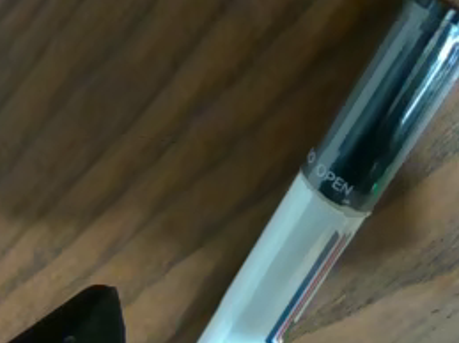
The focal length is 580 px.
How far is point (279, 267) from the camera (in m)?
0.108
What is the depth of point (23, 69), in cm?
12.3
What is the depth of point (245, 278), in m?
0.112
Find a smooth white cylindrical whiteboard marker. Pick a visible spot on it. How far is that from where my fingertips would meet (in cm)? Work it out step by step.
Where the fingertips would meet: at (286, 317), depth ≈ 9.5 cm
Smooth white cylindrical whiteboard marker: at (433, 39), depth ≈ 9.3 cm
Forward = object depth - fingertip depth = 9.3 - 9.5 = -0.2 cm
Right of the fingertips ≈ 2.4 cm
Down from the fingertips ≈ -4.6 cm
Straight-line distance = sqrt(forward^2 + right^2 + down^2) = sqrt((-0.2)^2 + 2.4^2 + (-4.6)^2) = 5.2 cm
